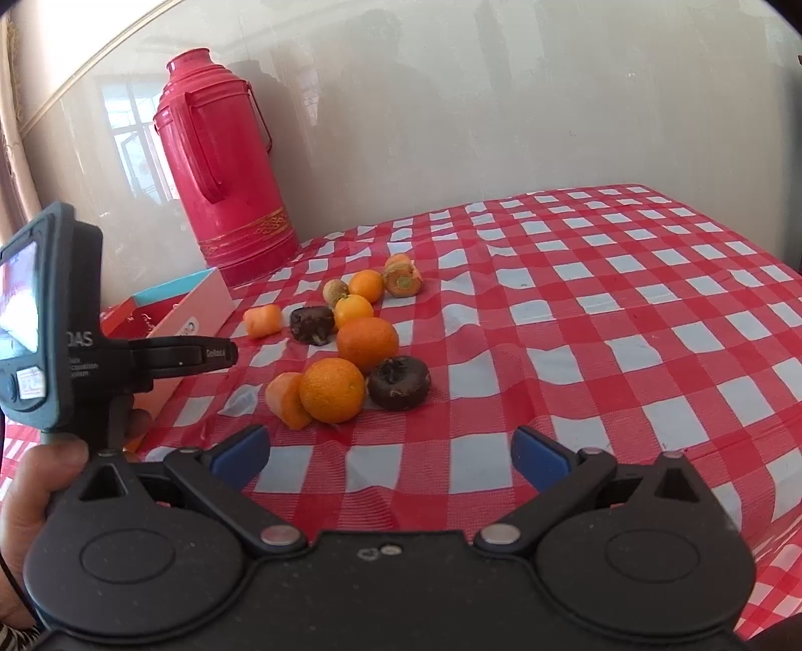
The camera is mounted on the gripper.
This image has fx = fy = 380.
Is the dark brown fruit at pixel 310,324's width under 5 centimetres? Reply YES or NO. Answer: YES.
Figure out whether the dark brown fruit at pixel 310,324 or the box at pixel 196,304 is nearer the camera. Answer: The dark brown fruit.
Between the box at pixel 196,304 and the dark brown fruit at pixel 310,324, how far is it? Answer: 14.6 centimetres.
